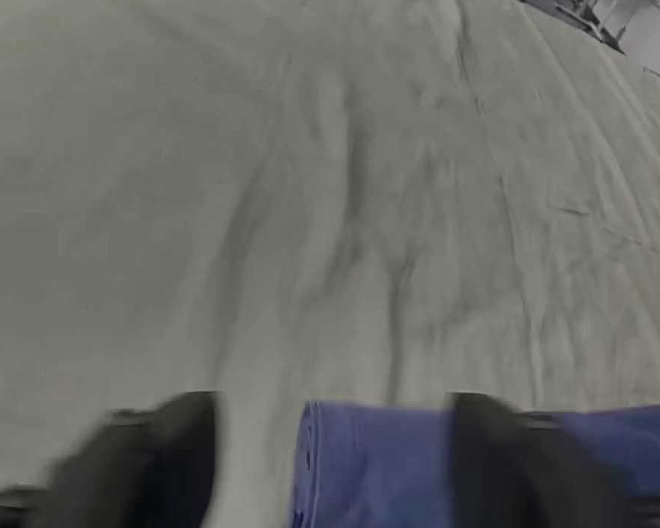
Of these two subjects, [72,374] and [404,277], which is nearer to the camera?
[72,374]

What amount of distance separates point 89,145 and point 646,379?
0.463 meters

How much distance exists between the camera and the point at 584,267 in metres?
0.331

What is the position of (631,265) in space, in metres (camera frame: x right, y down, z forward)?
(0.298, 0.010, 0.358)

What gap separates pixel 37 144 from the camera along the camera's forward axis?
0.240m

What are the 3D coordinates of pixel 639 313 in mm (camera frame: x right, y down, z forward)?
(280, 53, 326)

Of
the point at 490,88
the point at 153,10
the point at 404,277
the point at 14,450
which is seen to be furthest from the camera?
the point at 490,88

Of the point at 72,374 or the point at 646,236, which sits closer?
the point at 72,374

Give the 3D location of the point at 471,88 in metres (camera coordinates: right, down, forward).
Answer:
(0.161, -0.196, 0.439)

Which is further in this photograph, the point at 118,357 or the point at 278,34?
the point at 278,34

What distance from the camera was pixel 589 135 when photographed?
1.564 ft

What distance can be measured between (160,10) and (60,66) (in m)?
0.135

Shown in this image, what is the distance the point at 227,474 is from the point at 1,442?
0.109 m

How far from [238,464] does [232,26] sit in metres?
0.384

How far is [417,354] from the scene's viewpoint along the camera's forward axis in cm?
24.4

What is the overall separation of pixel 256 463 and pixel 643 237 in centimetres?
44.8

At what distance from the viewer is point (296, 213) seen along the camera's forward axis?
0.895 feet

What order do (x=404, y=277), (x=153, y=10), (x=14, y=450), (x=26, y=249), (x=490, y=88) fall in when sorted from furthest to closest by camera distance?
(x=490, y=88) → (x=153, y=10) → (x=404, y=277) → (x=26, y=249) → (x=14, y=450)

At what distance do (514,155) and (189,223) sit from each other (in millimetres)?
313

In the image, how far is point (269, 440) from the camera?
0.647 feet

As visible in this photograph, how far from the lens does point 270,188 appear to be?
0.911 feet

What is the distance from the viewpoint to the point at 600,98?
0.575m

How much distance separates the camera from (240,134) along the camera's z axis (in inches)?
11.64
